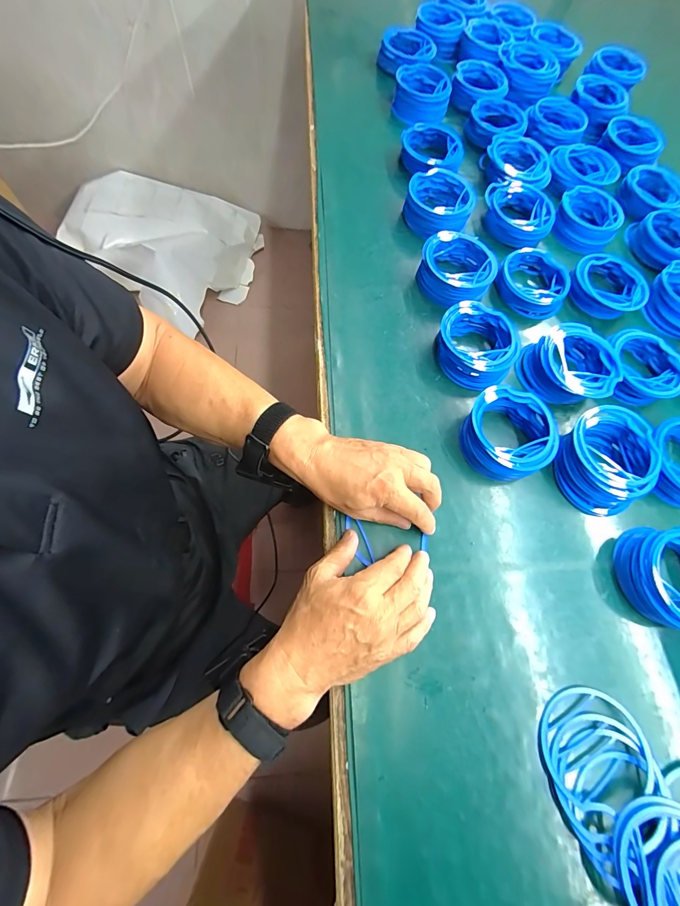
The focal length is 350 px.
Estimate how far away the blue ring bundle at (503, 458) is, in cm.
40.8
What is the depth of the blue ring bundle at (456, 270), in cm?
48.7
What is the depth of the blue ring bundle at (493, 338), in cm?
45.0
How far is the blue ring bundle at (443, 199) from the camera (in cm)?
53.2
